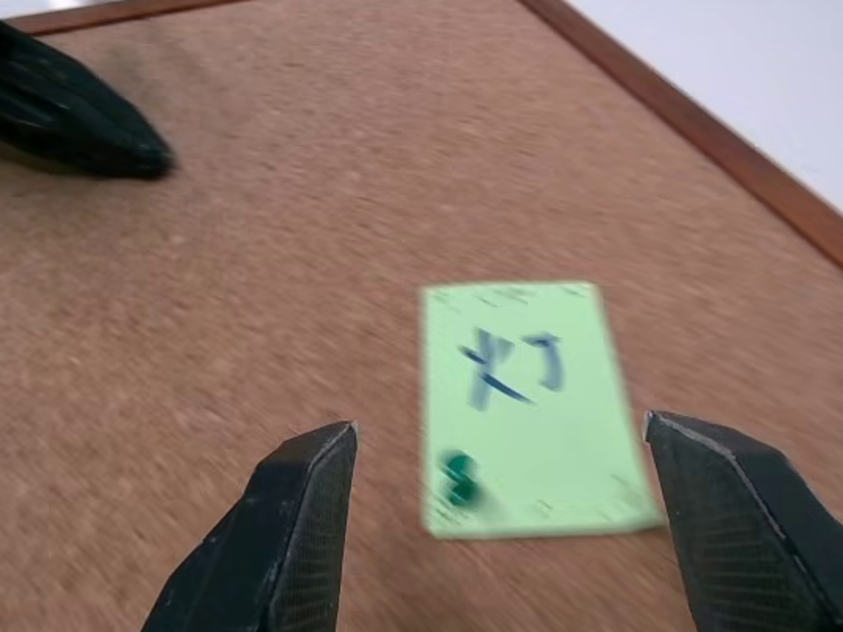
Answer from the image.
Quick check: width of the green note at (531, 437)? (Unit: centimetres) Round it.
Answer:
Roughly 5 centimetres.
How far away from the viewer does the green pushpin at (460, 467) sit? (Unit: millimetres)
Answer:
Roughly 136 millimetres.
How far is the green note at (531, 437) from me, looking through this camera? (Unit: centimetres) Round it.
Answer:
Roughly 15 centimetres.
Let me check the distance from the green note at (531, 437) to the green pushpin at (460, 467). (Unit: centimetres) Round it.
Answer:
Roughly 2 centimetres.
